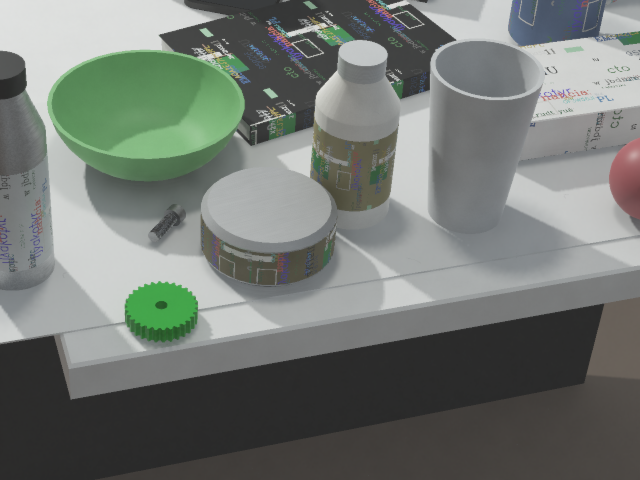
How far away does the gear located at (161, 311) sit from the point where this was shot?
83.4 centimeters.
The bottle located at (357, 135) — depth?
87.6 centimeters.
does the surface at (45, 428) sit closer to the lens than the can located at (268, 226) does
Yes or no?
No.
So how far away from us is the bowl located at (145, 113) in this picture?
99.8 centimeters.
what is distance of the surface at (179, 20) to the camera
111.5 centimeters.
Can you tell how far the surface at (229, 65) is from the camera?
103.6 centimeters.
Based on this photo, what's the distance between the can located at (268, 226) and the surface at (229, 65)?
21.3 centimeters.
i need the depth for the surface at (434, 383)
200.1 centimeters.
